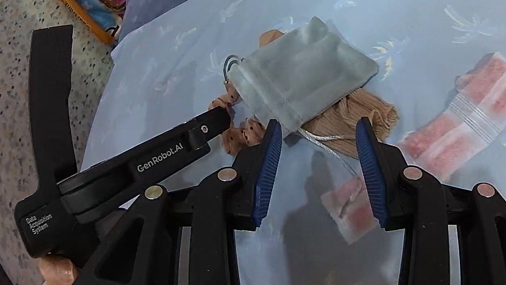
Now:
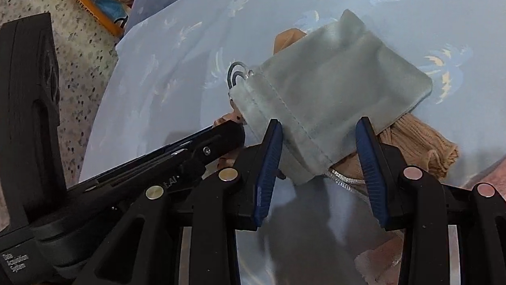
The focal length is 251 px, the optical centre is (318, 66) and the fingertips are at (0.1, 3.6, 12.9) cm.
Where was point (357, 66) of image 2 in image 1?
[322, 55]
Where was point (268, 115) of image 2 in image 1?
[256, 87]
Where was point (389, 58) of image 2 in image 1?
[346, 49]
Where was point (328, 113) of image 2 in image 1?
[300, 86]
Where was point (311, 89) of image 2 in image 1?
[288, 70]
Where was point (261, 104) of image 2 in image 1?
[250, 80]
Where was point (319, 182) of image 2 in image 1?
[293, 138]
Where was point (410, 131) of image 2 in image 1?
[360, 99]
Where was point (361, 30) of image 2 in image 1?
[325, 31]
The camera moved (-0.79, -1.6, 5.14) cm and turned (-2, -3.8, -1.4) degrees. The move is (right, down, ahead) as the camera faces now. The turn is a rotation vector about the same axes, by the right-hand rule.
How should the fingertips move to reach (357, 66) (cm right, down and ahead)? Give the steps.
Match in image 1: (322, 55)
Lens distortion: small
Without the rotation = (322, 55) rotated by (2, 3.8, 1.4) degrees = (339, 46)
Shift in y = 46 - 66 = -20 px
Pixels from centre = 46 - 66 = -20 px
Depth = (focal length * move down - pixels from centre * move ahead) / shift = (251 * (-1.6) - (-20) * 5.14) / (-20) = (-401.6 - (-102.8)) / (-20) = -298.8 / (-20) = 14.9 cm
Right of the camera = (x - centre x) * depth / focal length = (357 - 318) * 14.9 / 251 = 2.3 cm
Down from the camera = (y - centre y) * depth / focal length = (66 - 66) * 14.9 / 251 = 0.0 cm
From the fingertips = (right, down, depth) - fingertips = (2.3, 0.0, 14.9) - (0.1, 3.6, 12.9) = (2.2, -3.6, 2.0) cm
Between the fingers? no
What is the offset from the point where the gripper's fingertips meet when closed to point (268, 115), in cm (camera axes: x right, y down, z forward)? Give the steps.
Match in image 1: (256, 87)
Lens distortion: small
Without the rotation = (256, 87) rotated by (2, 3.8, 1.4) degrees = (273, 77)
Shift in y = 77 - 115 = -38 px
Pixels from centre = 77 - 66 = 11 px
Depth = (focal length * move down - pixels from centre * move ahead) / shift = (251 * (-1.6) - 11 * 5.14) / (-38) = (-401.6 - 56.54) / (-38) = -458.14 / (-38) = 12.1 cm
Right of the camera = (x - centre x) * depth / focal length = (268 - 318) * 12.1 / 251 = -2.4 cm
Down from the camera = (y - centre y) * depth / focal length = (115 - 66) * 12.1 / 251 = 2.4 cm
From the fingertips = (right, down, depth) - fingertips = (-2.4, 2.4, 12.1) - (0.1, 3.6, 12.9) = (-2.5, -1.2, -0.8) cm
Between the fingers? maybe
